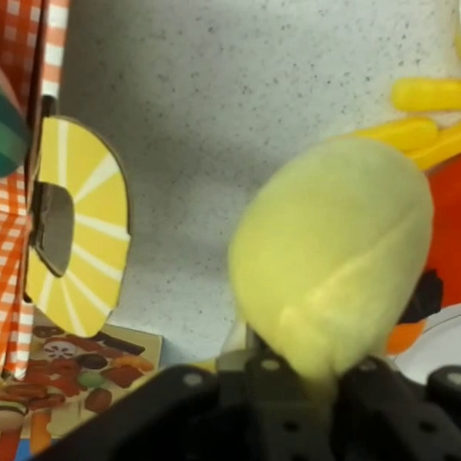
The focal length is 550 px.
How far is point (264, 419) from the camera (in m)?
0.10
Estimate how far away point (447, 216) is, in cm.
25.8
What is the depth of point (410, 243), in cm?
13.3
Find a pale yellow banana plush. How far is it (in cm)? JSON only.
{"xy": [331, 240], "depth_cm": 13.0}
